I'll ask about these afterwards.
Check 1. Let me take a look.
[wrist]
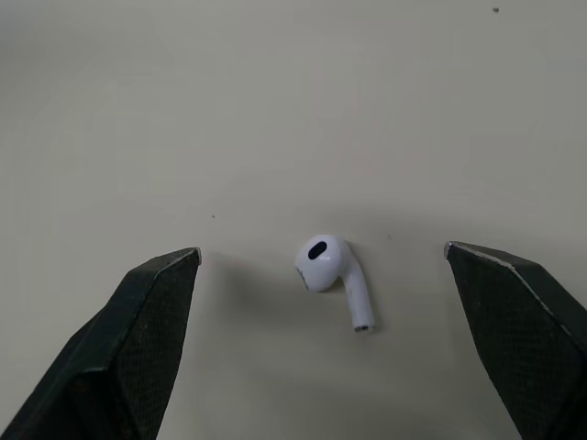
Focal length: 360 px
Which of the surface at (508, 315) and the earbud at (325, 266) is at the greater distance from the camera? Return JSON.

{"result": "earbud at (325, 266)"}

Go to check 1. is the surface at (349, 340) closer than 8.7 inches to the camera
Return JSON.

{"result": true}

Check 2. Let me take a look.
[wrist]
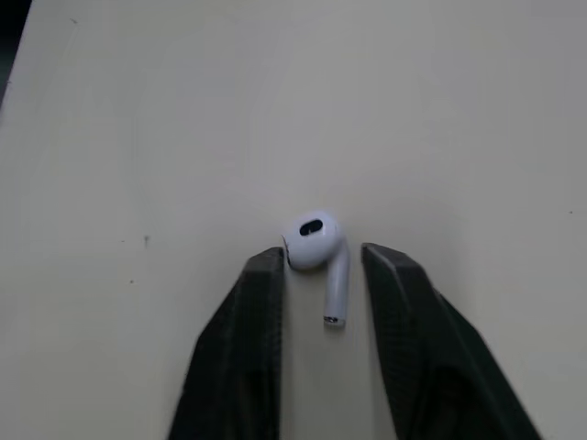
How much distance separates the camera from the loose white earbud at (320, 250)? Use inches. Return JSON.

{"result_in": 3.7}

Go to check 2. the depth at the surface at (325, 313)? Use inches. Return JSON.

{"result_in": 3.7}

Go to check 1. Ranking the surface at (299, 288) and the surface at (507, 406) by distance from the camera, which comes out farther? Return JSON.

{"result": "surface at (299, 288)"}

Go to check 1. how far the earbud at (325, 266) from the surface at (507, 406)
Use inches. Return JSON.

{"result_in": 2.1}

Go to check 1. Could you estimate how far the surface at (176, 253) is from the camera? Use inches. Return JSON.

{"result_in": 3.7}

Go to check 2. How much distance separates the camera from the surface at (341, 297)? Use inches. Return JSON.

{"result_in": 3.7}

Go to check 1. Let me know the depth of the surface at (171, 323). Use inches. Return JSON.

{"result_in": 3.1}

